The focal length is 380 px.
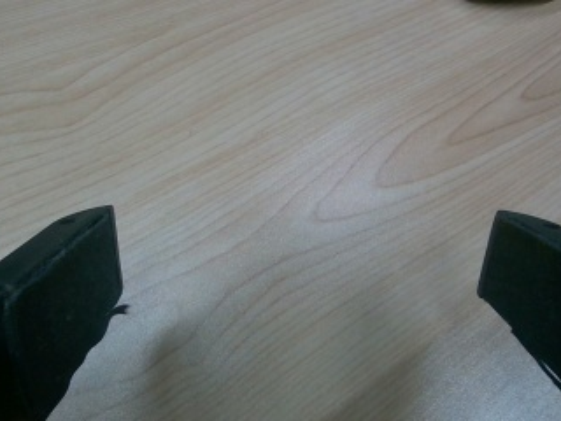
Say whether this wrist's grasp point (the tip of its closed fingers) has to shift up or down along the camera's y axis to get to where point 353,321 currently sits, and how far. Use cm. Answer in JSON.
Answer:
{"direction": "down", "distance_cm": 2.6}

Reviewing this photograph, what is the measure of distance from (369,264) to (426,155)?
56 millimetres

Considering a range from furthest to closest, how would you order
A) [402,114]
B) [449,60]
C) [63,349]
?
[449,60] → [402,114] → [63,349]

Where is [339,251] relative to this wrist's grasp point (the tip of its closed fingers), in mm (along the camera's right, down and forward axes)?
(14, 6, 13)

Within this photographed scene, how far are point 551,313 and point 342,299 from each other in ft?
0.18

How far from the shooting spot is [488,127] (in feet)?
0.53

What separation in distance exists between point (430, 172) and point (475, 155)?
23mm

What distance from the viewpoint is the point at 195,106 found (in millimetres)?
163

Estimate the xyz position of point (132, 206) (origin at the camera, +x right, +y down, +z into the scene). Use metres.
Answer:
(-0.053, -0.002, 0.134)

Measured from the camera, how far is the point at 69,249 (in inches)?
2.70

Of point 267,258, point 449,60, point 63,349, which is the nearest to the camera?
point 63,349

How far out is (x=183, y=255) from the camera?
4.87 inches

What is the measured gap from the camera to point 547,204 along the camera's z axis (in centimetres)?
14.2

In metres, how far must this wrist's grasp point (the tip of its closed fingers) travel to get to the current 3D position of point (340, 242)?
0.02

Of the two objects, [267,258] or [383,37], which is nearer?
[267,258]

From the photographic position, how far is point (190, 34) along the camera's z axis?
194mm

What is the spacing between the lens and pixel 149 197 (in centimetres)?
13.6

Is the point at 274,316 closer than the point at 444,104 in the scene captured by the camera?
Yes

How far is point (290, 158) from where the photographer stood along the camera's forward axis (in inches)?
5.85

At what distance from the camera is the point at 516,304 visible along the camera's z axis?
83 mm

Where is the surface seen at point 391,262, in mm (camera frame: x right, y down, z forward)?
(36, 17, 126)

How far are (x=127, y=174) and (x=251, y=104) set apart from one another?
0.06 m

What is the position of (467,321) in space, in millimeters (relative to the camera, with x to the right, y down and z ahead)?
(56, 33, 116)

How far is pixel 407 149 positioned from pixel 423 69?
5.5 centimetres

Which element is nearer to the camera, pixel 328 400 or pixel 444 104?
pixel 328 400

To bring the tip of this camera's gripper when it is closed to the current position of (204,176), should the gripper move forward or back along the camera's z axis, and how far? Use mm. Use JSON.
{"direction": "forward", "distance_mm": 28}

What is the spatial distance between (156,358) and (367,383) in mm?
59
